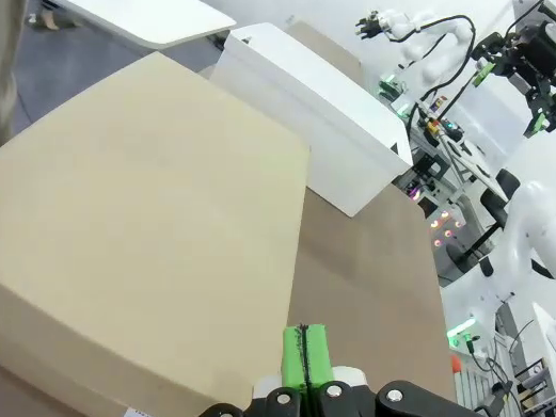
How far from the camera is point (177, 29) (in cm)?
86.8

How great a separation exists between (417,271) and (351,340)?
0.932ft

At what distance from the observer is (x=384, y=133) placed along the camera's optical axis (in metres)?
0.773

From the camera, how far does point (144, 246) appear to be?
215mm

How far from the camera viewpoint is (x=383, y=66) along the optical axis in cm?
335.6

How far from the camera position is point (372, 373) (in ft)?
1.392

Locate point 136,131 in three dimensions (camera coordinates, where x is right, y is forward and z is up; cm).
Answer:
(-11.0, 28.6, 6.1)

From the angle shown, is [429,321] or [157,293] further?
[429,321]

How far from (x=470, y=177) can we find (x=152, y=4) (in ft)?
7.295

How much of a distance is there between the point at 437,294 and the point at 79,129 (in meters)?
0.627

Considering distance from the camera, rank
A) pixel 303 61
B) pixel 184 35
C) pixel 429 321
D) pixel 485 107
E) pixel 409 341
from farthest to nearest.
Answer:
1. pixel 485 107
2. pixel 184 35
3. pixel 303 61
4. pixel 429 321
5. pixel 409 341

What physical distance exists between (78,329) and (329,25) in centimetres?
372.6

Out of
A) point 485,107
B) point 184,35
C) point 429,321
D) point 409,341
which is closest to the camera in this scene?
point 409,341

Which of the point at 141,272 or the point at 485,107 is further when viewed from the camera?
the point at 485,107

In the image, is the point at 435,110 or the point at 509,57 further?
the point at 435,110

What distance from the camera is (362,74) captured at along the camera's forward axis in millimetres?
2570

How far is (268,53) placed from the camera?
74.7 cm

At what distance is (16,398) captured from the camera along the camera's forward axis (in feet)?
0.667

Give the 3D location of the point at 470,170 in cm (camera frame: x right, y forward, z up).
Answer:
(124.7, 230.8, 26.2)

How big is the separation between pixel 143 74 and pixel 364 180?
382 millimetres

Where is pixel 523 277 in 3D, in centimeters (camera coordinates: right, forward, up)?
(52.9, 71.0, -14.3)

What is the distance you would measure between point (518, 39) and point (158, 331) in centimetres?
53.0

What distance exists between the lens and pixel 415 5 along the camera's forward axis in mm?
3016
